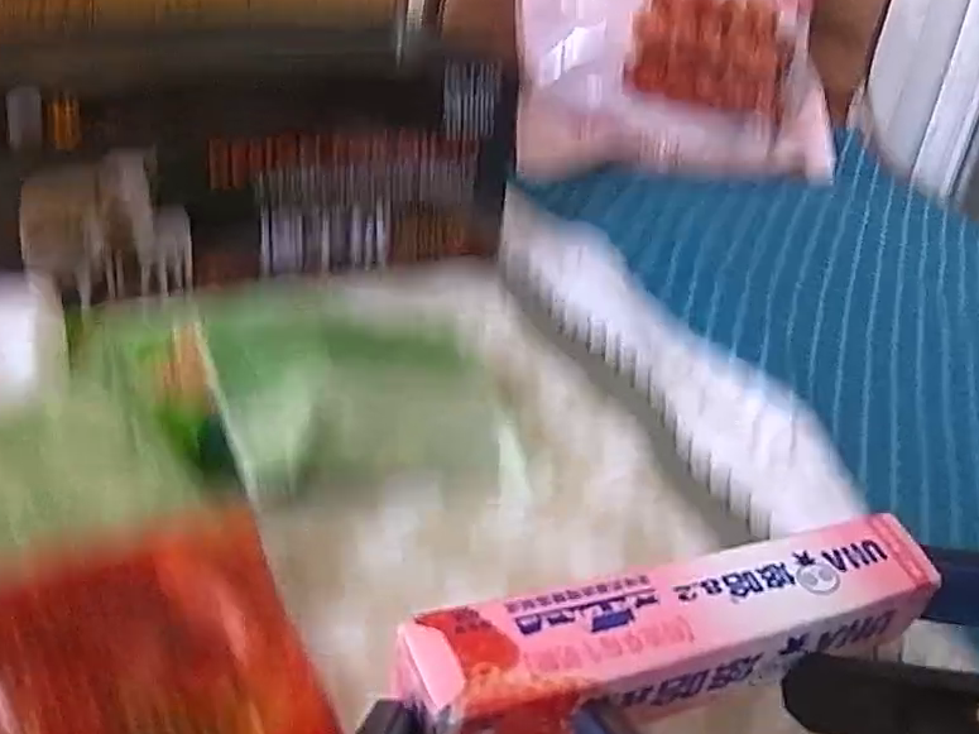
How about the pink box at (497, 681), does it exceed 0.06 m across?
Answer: no
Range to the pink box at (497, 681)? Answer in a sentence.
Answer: Relative to the camera, the pink box at (497, 681) sits at a depth of 5.8 in.
